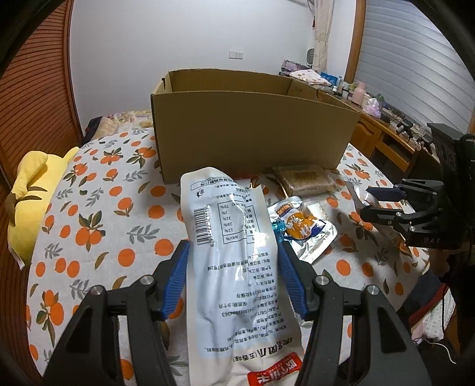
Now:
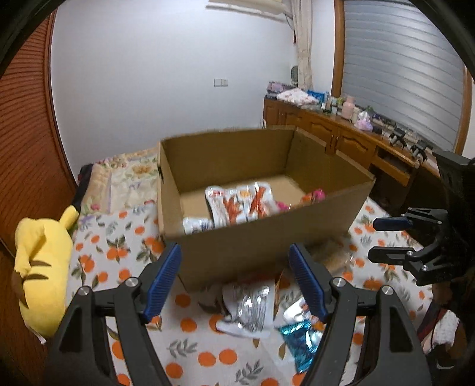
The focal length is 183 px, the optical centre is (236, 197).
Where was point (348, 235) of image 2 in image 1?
[336, 172]
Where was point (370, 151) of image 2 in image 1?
[375, 135]
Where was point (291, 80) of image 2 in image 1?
[306, 62]
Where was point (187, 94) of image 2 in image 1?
[201, 62]
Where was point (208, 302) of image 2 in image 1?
hidden
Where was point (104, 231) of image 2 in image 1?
[104, 146]
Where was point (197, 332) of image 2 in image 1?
[163, 219]
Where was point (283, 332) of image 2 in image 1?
hidden
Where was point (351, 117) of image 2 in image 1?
[361, 102]
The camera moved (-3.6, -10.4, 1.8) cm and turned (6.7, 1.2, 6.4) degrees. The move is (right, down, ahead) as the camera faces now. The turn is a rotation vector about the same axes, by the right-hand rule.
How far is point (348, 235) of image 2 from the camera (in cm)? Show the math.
Match in image 1: (336, 172)
Lens distortion: too large to triangulate
Estimated depth ~ 29.5 cm
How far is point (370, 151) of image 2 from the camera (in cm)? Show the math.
Match in image 1: (375, 135)
Lens distortion: too large to triangulate
Estimated depth ~ 105.6 cm
